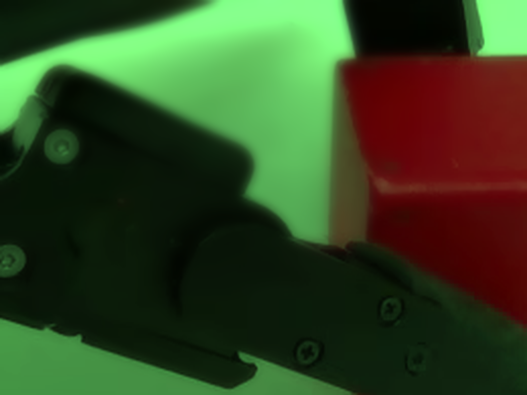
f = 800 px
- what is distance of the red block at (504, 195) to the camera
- 10.3 cm.
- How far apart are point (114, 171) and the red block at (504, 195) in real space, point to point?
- 5.1 cm.
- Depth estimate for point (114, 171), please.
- 8.2 cm.
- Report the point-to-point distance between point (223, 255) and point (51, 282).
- 1.8 cm.
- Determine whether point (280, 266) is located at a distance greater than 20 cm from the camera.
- Nope.
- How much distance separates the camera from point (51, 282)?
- 8.2 cm.
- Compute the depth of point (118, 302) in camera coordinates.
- 8.6 cm.
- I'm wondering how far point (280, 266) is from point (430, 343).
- 2.3 cm.
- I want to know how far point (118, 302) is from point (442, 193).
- 4.3 cm.
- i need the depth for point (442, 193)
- 10.2 cm.
